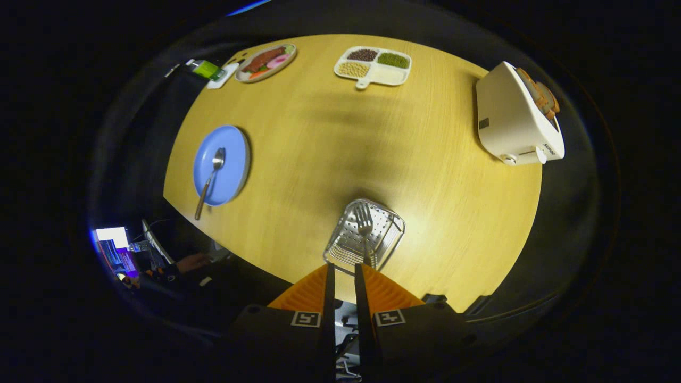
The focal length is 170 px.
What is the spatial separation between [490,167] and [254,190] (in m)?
0.473

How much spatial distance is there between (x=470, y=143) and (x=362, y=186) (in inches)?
8.74

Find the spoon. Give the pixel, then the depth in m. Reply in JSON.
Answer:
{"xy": [210, 180], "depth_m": 0.330}

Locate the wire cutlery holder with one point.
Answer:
[379,225]

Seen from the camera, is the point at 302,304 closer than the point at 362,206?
Yes

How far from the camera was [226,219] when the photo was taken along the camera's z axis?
0.354 m

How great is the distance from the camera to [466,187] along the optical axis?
0.250 m

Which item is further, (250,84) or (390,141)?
(250,84)

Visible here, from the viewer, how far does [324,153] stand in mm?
303

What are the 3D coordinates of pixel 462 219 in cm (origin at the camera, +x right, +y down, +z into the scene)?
(20.6, 4.2, 25.5)

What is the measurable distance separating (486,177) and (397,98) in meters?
0.235

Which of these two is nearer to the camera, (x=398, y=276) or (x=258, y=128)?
(x=398, y=276)

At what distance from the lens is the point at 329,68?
0.291 m

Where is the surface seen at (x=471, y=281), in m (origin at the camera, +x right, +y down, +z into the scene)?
(0.264, 0.199, 0.251)

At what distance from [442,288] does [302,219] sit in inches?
12.78

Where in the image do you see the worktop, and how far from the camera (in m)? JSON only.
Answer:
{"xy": [320, 133], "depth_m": 0.302}

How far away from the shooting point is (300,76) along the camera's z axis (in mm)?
305

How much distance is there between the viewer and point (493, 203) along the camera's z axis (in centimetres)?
23.5

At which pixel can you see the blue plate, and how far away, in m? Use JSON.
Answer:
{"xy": [234, 154], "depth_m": 0.329}

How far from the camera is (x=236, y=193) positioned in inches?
12.50

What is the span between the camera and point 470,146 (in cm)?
24.1
